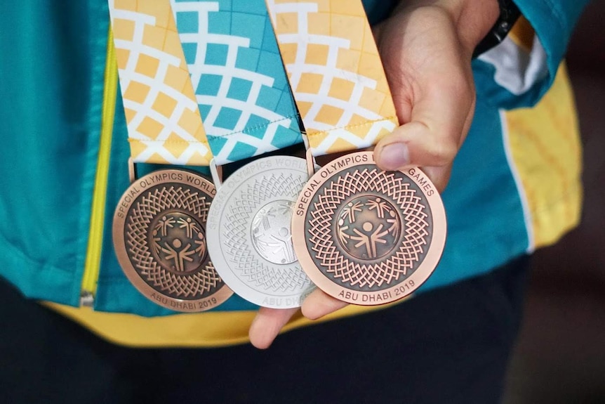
The jacket zipper is at a depth of 46 cm.
The estimated distance from the spot at pixel (220,332) to the jacket zipper at (101,180) is 12 cm.
The camera is separated from the bronze medal at (368,230) by 42 cm.
A string stretched from the bronze medal at (368,230) to the spot at pixel (78,30) would measure 19 cm.
Measured in 3D, the distance from the spot at pixel (106,48) to the silver medal at (260,232) is 13 cm.
The image puts the spot at pixel (78,30) at a depth of 44 cm.
Relative to the camera, the spot at pixel (433,144) sits at a depth of 41 cm.
